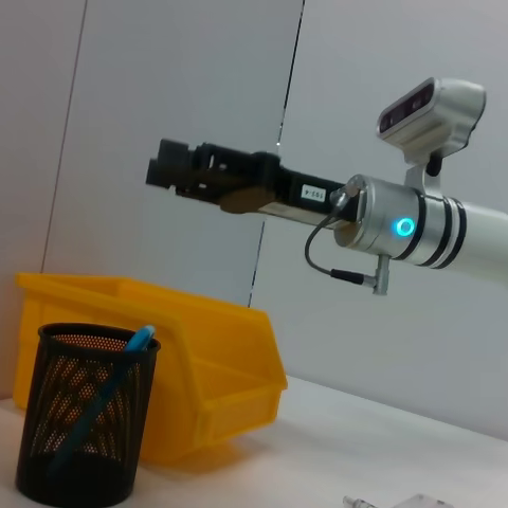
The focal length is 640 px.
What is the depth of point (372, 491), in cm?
53.8
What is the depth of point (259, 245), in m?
0.967
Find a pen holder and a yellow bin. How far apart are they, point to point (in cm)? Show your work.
Pen holder: at (82, 359), depth ≈ 40.7 cm
Yellow bin: at (220, 376), depth ≈ 61.0 cm
Difference in the image plane ≈ 8.9 cm
Depth difference = 61.0 - 40.7 = 20.3 cm
Total distance = sqrt(difference in the image plane^2 + depth difference^2) = sqrt(8.9^2 + 20.3^2) = 22.2 cm
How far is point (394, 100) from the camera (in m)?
0.890
